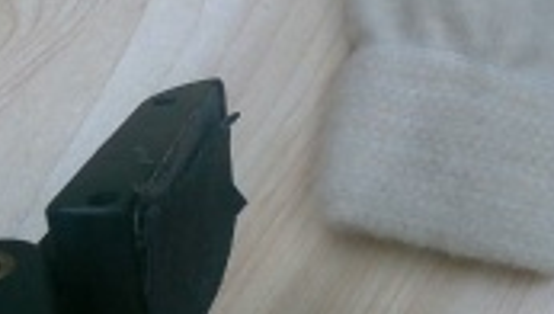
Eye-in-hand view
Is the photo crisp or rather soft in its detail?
The photo is rather soft and a bit blurry.
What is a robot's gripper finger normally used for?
It is normally used for grasping and holding objects.
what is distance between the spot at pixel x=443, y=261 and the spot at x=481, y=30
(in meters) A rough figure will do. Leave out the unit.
0.07
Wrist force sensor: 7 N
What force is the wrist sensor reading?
The wrist sensor is reading 7 N.
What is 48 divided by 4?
It is 12.
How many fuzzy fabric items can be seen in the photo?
There is one fuzzy fabric item.
